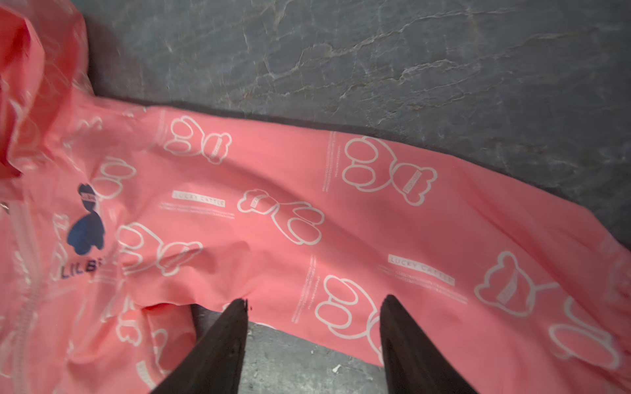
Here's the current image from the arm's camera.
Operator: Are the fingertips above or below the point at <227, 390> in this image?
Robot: Above
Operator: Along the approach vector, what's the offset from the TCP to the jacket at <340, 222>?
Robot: 0.082m
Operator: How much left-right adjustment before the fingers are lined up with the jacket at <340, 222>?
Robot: Right 0.022m
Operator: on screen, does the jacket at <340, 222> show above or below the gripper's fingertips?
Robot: Above
